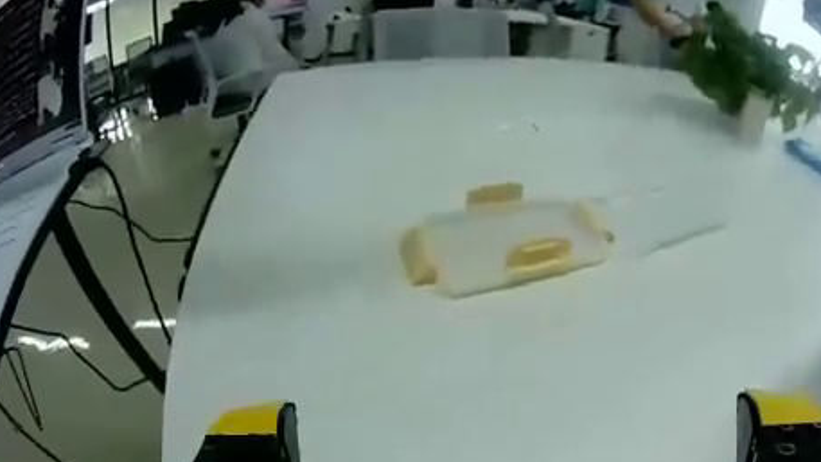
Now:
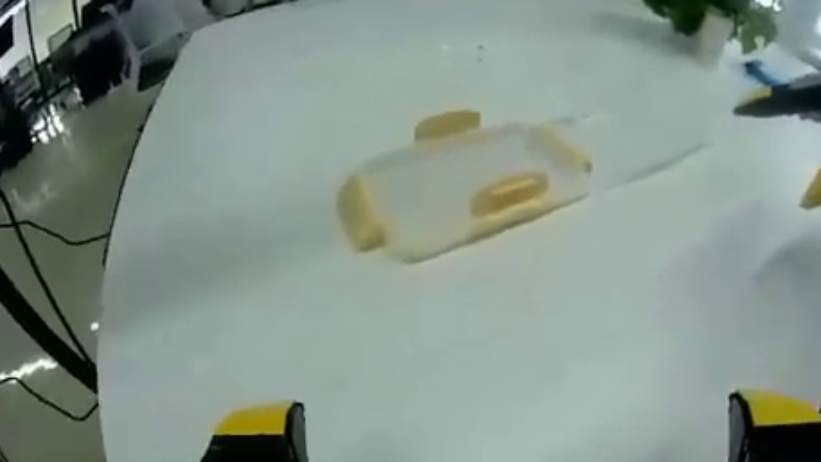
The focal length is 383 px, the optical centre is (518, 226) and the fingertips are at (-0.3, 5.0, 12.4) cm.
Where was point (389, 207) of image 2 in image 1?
[440, 253]
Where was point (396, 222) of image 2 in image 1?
[444, 265]
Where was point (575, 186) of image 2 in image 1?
[597, 251]
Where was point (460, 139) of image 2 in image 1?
[503, 207]
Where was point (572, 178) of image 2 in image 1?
[594, 246]
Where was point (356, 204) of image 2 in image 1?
[415, 248]
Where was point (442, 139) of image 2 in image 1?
[488, 205]
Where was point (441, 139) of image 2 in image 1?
[487, 205]
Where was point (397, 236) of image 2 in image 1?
[445, 276]
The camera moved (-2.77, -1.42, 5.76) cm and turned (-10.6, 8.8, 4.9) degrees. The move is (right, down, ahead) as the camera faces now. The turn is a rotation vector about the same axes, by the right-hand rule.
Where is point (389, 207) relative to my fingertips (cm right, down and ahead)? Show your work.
Same point in image 1: (440, 253)
Lens distortion: too large to triangulate
Depth by eye ≈ 26.3 cm
Right of the camera ≈ -9.2 cm
Down from the camera ≈ -1.4 cm
From the fingertips = (right, down, depth) − fingertips = (-9.2, -1.4, 26.3) − (-0.3, 5.0, 12.4) = (-8.9, -6.4, 13.9) cm
Between the fingers? no
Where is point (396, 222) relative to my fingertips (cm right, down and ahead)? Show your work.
Same point in image 1: (444, 265)
Lens distortion: too large to triangulate
Depth by eye ≈ 25.3 cm
Right of the camera ≈ -8.4 cm
Down from the camera ≈ -0.3 cm
From the fingertips = (right, down, depth) − fingertips = (-8.4, -0.3, 25.3) − (-0.3, 5.0, 12.4) = (-8.1, -5.3, 12.9) cm
Between the fingers? no
